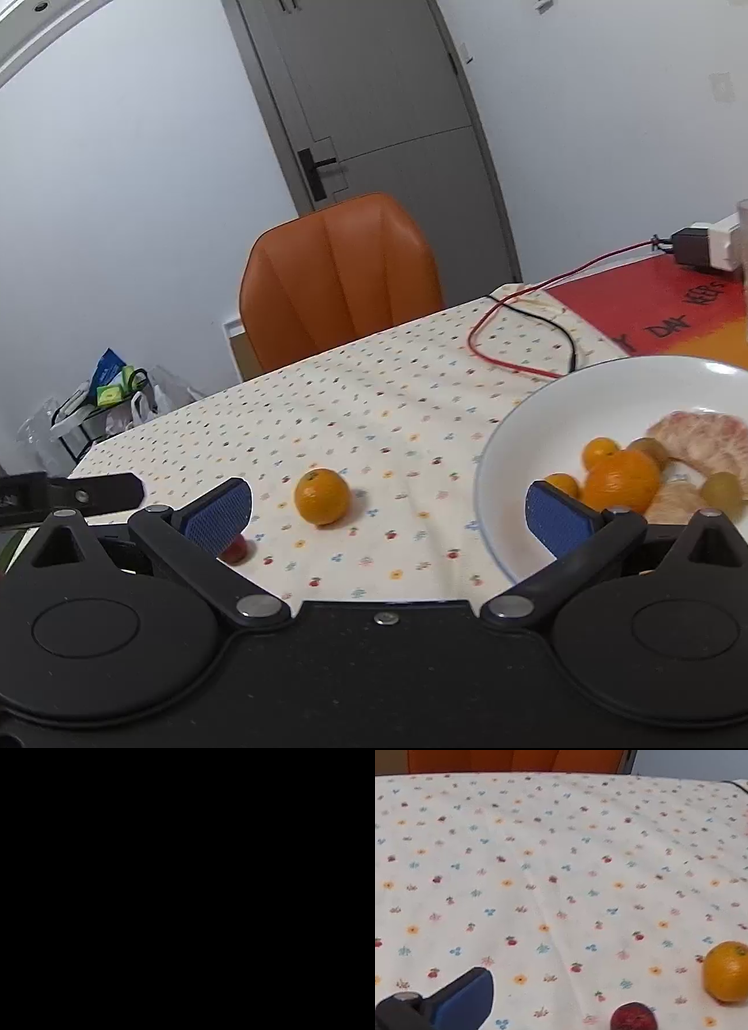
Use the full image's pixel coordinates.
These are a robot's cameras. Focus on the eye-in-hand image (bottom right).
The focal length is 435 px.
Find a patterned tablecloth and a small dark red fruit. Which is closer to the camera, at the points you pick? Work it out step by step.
Patterned tablecloth: at (456, 859), depth ≈ 32.8 cm
Small dark red fruit: at (633, 1024), depth ≈ 22.6 cm
Comparison: 22.6 < 32.8
Closer: small dark red fruit
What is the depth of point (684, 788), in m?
0.544
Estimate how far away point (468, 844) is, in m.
0.348
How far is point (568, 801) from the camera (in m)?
0.445
